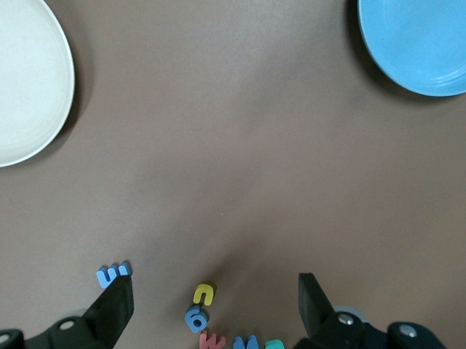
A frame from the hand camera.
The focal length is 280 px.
Should the end effector go left or right so it's aligned with the blue plate at (415, 43)? Right
How far should I advance the hand so its fingertips are level with the cream plate at (29, 87) (centimeters)? 14.8 centimeters
Sideways and up-down adjustment to point the claw at the cream plate at (29, 87) (centimeters)? 20.3 centimeters left; 13.6 centimeters up
